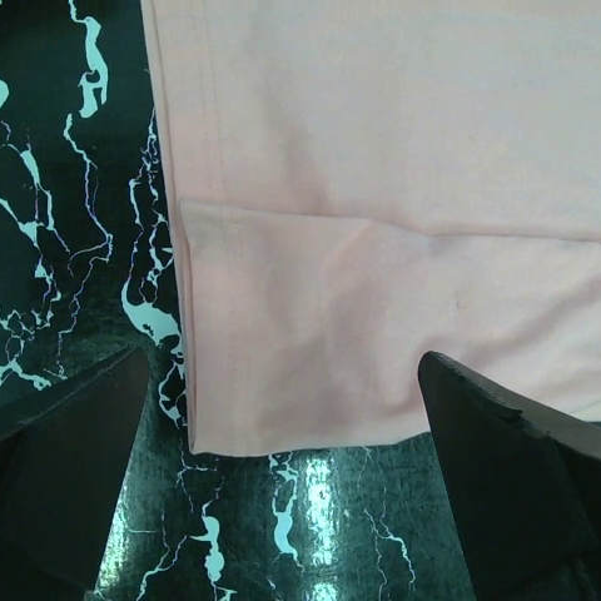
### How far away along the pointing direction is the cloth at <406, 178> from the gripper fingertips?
0.131 m

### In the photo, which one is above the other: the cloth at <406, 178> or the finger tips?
the cloth at <406, 178>

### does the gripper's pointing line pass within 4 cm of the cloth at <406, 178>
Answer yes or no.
no

